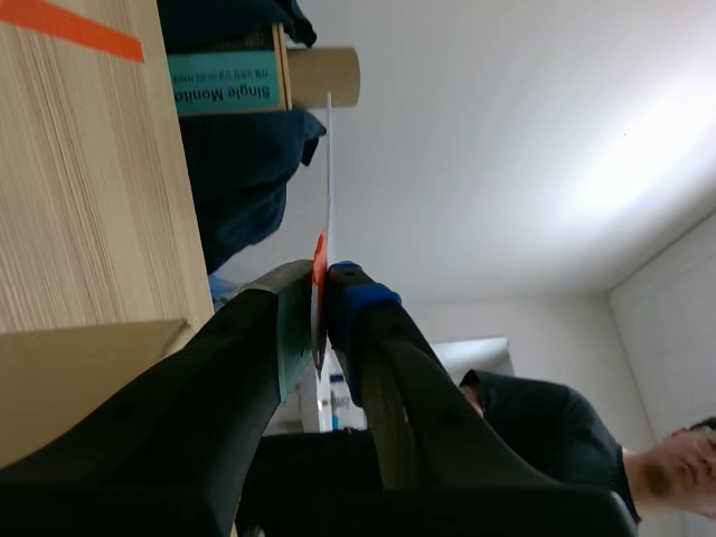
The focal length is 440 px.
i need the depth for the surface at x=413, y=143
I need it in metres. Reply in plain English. I'd estimate 1.29 m.
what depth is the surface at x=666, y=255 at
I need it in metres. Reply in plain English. 1.98 m, roughly.
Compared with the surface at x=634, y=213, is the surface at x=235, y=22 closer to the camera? Yes.
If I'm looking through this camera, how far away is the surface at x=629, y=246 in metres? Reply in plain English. Estimated at 1.95 m.
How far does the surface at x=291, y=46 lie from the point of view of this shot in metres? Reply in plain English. Close to 0.56 m.
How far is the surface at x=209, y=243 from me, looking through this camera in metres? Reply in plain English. Depth: 0.60 m.
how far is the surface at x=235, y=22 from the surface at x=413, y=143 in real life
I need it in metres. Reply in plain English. About 0.85 m apart.
